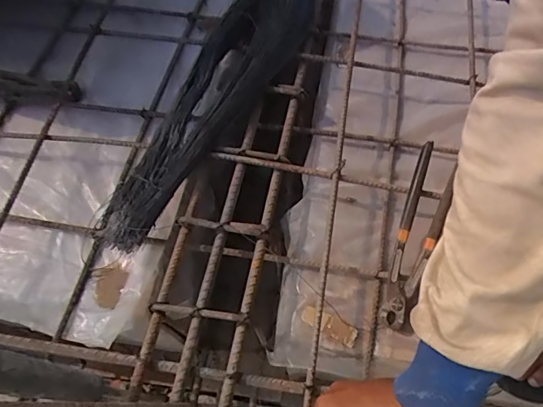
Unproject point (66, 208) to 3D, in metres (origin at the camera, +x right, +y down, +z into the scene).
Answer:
(-0.248, 0.006, 0.569)

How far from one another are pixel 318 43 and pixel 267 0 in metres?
0.092

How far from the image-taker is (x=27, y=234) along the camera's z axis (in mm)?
567

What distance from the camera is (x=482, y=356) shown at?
286 mm

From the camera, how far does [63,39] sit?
0.667 m

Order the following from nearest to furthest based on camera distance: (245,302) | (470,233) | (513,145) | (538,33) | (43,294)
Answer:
(538,33), (513,145), (470,233), (245,302), (43,294)

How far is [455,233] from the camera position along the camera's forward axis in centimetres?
30.8

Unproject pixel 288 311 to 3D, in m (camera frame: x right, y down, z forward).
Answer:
(0.021, 0.126, 0.517)

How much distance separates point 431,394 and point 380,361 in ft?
0.626

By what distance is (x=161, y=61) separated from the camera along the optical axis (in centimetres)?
67.1

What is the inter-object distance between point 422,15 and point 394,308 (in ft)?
1.685

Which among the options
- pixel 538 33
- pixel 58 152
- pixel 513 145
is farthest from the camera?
pixel 58 152

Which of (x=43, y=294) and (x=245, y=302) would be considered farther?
(x=43, y=294)

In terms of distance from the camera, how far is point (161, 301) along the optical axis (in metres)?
0.477

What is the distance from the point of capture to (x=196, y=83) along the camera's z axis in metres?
0.567

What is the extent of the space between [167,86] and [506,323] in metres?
0.547

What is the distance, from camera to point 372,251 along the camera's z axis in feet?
1.772

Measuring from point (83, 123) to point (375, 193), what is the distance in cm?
41.3

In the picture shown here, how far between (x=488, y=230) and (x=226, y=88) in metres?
0.377

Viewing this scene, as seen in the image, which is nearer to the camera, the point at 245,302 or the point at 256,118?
the point at 245,302

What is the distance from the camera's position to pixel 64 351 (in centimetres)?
47.3

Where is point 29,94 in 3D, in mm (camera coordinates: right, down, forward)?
(-332, -152, 649)
